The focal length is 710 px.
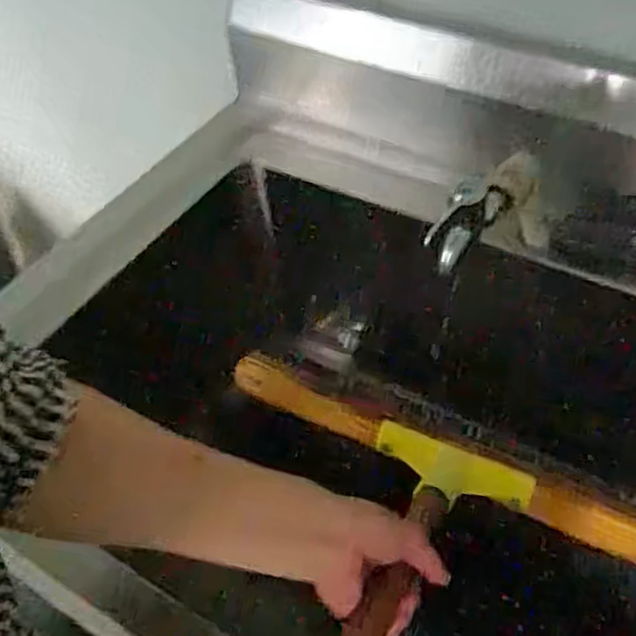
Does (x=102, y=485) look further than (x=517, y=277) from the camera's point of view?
No

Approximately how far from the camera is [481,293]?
0.67m

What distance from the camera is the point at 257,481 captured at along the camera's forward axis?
1.414ft

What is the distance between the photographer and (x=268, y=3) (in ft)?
2.44

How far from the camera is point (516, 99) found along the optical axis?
64.5 centimetres

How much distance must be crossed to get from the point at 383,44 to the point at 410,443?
0.39m

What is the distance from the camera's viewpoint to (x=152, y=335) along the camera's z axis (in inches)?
28.28

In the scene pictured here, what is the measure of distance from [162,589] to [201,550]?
8.3 centimetres

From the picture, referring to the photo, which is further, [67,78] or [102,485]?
[67,78]

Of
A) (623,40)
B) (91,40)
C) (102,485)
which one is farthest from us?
(91,40)

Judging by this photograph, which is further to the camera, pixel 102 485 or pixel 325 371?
pixel 325 371

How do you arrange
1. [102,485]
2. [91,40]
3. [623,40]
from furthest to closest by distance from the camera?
[91,40] > [623,40] > [102,485]

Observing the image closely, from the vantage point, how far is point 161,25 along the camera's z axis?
692mm

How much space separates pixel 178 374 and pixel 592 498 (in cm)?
40.2

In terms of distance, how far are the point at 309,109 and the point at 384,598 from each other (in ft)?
1.74

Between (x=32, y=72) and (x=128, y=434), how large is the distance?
486 millimetres

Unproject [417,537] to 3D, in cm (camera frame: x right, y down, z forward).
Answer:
(6.9, 15.2, 49.1)

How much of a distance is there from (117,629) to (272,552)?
11.9 cm

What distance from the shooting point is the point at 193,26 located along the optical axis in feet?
2.26

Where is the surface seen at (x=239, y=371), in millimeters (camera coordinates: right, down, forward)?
(-78, 53, 714)

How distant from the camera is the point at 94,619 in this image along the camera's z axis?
46.1 centimetres

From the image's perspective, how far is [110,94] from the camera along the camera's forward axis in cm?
76.3

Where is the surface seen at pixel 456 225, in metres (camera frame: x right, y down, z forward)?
(0.112, -0.075, 0.568)
